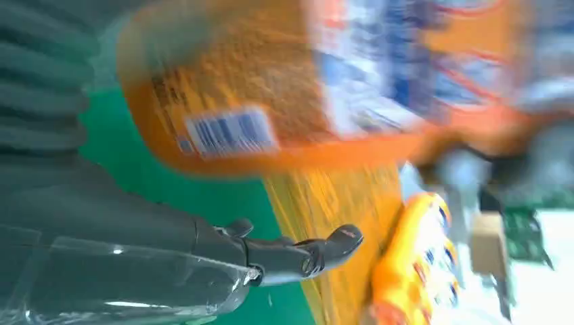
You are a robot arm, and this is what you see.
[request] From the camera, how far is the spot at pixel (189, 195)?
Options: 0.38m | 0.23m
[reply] 0.23m
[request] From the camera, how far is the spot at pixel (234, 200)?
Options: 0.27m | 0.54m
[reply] 0.27m
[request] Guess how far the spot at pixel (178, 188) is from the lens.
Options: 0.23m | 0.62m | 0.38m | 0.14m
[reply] 0.23m
